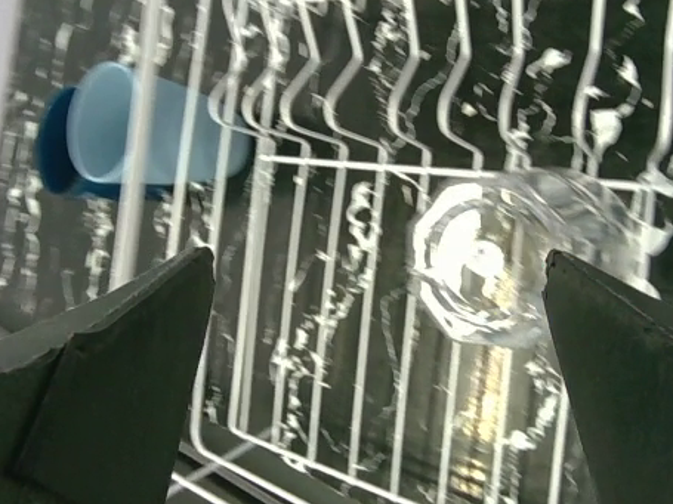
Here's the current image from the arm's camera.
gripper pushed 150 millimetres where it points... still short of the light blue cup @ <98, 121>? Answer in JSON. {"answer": true}
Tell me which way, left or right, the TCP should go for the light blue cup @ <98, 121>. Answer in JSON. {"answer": "left"}
